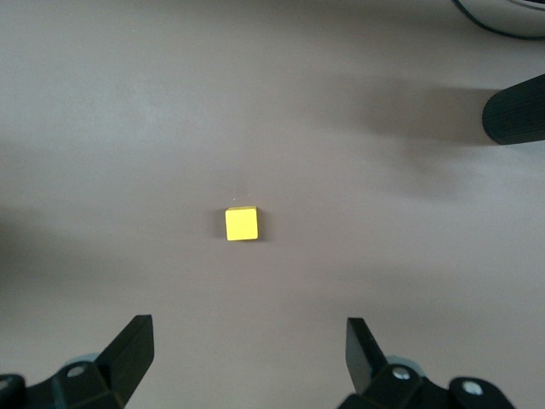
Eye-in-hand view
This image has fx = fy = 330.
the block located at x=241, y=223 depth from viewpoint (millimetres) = 535
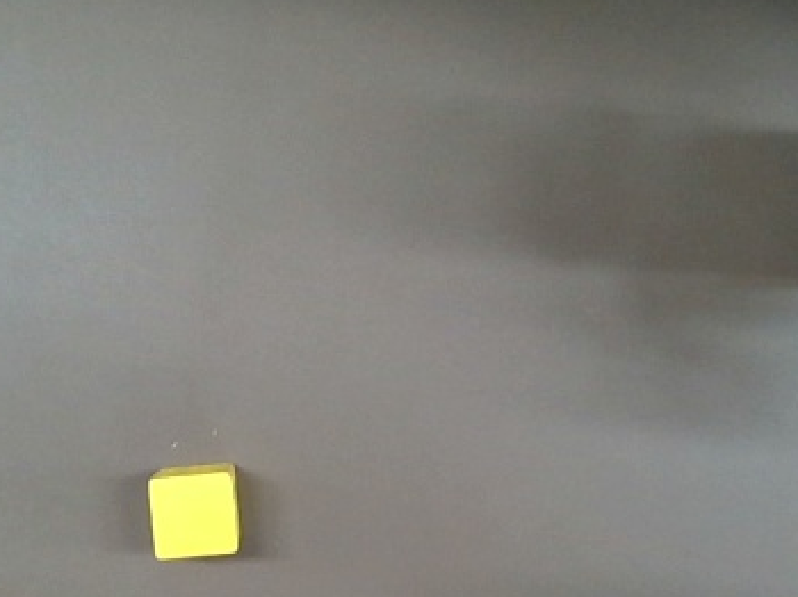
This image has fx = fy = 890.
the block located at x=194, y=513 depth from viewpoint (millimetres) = 526
